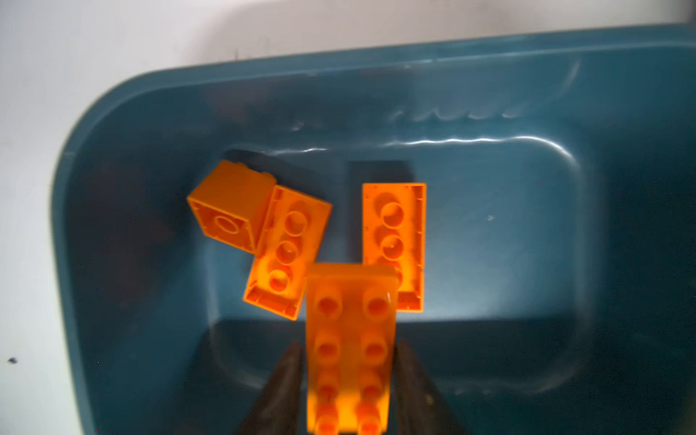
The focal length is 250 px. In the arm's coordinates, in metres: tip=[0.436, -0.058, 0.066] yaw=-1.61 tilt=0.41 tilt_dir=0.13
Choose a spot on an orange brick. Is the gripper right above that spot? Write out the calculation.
Orange brick: pixel (351, 292)
Spot straight below the gripper: (344, 353)
Offset right in the picture ≈ 0.003 m
Offset up in the picture ≈ 0.027 m
Picture right, in the arm's axes = (cos(yaw), sin(yaw)) = (cos(-1.61), sin(-1.61)) = (-0.039, -0.999)
Picture up, in the arm's axes = (-sin(yaw), cos(yaw)) = (0.999, -0.039)
Move = offset right × picture right + offset up × picture up = 0.003 × (-0.039, -0.999) + 0.027 × (0.999, -0.039) = (0.027, -0.004) m
Goal = tip + move = (0.436, -0.058) + (0.027, -0.004) = (0.463, -0.062) m
Length of the move = √(0.027² + (-0.004)²) = 0.027 m
Lined up (within 0.02 m)? 0.027 ≥ 0.02, so no
